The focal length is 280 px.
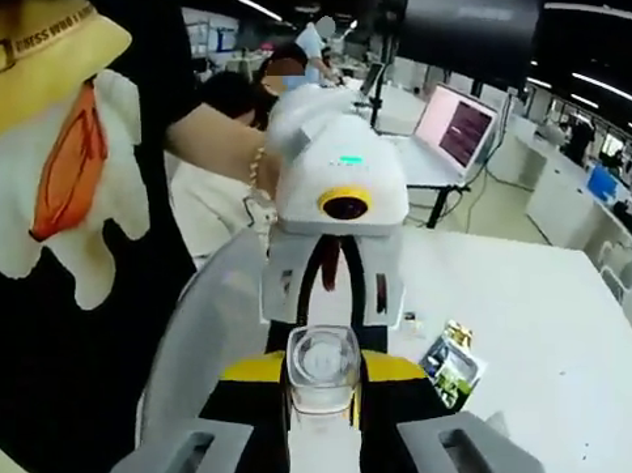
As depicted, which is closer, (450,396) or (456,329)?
(450,396)

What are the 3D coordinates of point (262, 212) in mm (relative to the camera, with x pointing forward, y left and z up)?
(845, 166, 74)

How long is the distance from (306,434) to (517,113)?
4276mm

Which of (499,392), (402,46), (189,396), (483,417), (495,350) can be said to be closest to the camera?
(189,396)

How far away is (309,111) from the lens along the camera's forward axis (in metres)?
0.14

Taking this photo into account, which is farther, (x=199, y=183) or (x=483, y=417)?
(x=199, y=183)

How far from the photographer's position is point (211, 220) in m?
0.68

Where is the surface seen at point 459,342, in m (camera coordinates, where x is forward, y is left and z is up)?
(0.453, -0.274, -0.206)

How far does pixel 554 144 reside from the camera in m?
2.84

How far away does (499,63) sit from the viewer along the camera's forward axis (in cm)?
42.5

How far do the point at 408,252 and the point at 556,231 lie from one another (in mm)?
2511

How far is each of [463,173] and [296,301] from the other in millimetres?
706

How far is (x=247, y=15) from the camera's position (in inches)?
152.20

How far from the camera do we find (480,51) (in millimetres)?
467

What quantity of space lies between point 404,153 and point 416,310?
522 mm

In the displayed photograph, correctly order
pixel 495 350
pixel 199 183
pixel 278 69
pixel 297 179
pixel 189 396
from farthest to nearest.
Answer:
pixel 278 69 → pixel 199 183 → pixel 495 350 → pixel 189 396 → pixel 297 179

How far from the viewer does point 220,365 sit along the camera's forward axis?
1.076ft

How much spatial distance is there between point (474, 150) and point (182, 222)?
80.3 centimetres

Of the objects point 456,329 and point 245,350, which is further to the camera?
point 456,329

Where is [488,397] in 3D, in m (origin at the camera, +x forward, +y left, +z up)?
(0.358, -0.301, -0.288)

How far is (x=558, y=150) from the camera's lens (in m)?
2.75

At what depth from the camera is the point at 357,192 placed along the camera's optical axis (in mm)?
130

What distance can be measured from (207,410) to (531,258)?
3.142 feet
